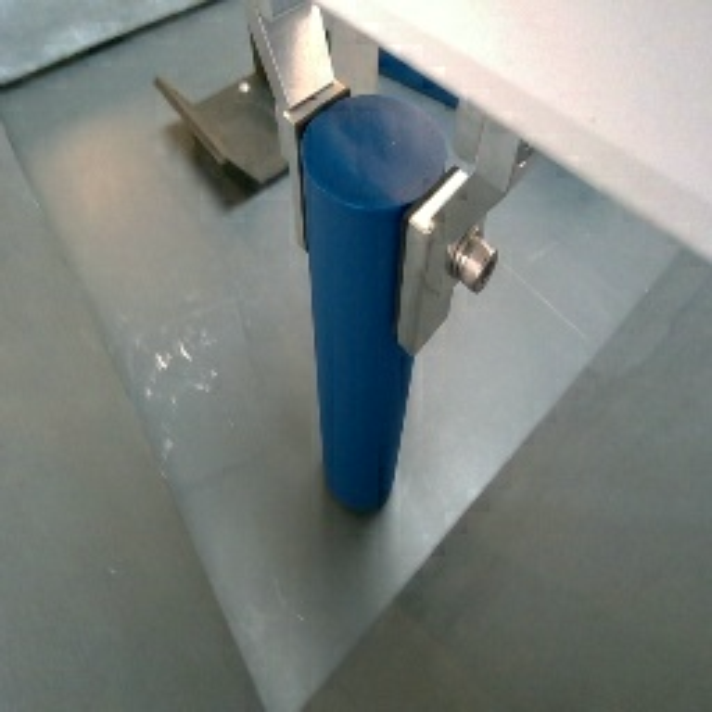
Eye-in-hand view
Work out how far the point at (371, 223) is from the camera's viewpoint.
About 11.3 cm.
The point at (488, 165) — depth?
About 9.8 cm.
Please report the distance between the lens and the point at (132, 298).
About 30.8 cm.
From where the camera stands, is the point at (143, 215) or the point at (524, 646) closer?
The point at (524, 646).
